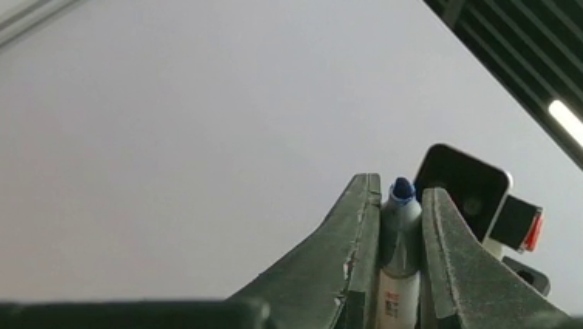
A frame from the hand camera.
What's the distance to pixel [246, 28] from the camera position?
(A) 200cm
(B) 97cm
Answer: B
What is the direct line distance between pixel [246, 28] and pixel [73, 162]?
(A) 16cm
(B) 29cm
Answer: B
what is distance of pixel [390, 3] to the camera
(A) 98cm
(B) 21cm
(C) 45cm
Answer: A
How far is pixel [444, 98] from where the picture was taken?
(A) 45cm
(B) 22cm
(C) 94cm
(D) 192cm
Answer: C
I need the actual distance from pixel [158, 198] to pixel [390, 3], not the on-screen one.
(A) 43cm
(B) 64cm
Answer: A
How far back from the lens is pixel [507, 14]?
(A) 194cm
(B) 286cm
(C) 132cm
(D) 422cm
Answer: B
